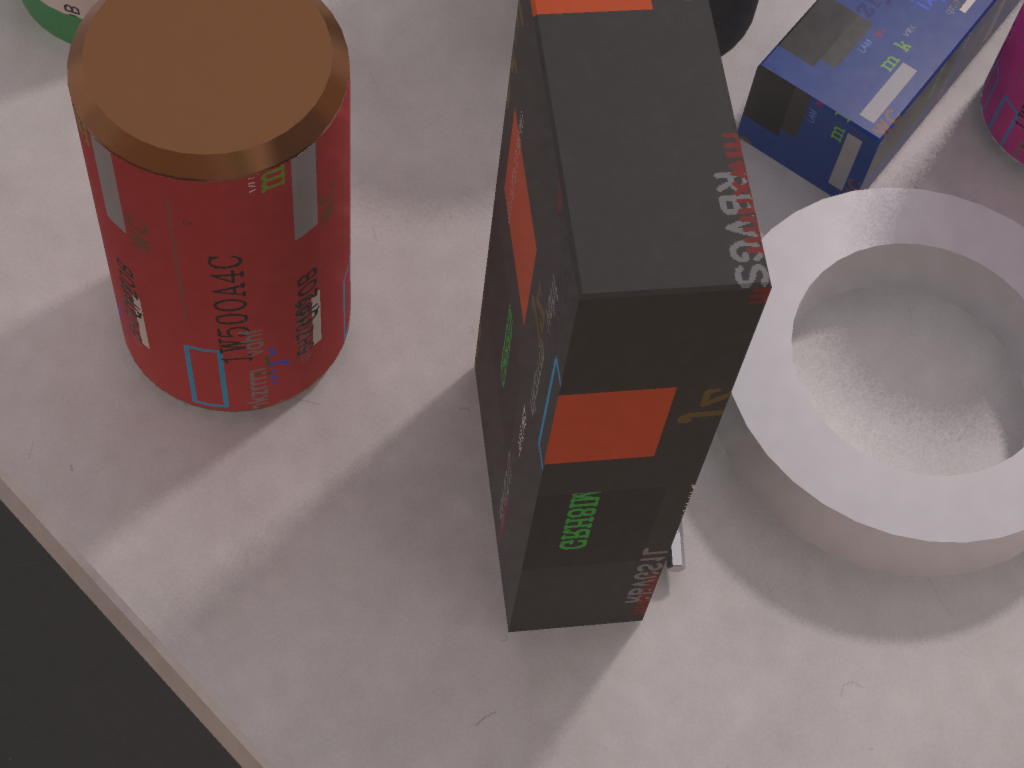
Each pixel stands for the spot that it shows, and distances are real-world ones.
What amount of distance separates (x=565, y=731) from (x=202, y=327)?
0.468ft

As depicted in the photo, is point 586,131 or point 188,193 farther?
point 188,193

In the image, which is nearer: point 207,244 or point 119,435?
point 207,244

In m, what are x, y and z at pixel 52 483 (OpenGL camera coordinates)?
(-0.127, -0.028, -0.497)

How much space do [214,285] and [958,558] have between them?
215 millimetres

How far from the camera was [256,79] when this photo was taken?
1.370 ft

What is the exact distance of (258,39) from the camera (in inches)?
16.66

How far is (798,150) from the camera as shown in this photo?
55.8 cm

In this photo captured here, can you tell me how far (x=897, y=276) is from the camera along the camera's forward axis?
1.788 feet

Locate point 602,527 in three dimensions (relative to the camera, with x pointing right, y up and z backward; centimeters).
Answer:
(2.2, -3.4, -43.0)

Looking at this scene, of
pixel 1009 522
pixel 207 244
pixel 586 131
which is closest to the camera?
pixel 586 131

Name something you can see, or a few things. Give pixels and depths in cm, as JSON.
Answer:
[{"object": "can", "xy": [220, 189], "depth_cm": 41.2}]

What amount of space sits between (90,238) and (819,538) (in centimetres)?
23.2

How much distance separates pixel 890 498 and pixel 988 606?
0.148 ft

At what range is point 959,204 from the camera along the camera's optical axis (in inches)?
21.15

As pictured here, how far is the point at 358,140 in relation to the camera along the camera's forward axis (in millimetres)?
561

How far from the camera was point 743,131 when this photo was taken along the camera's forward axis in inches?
22.37

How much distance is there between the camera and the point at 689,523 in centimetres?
50.7
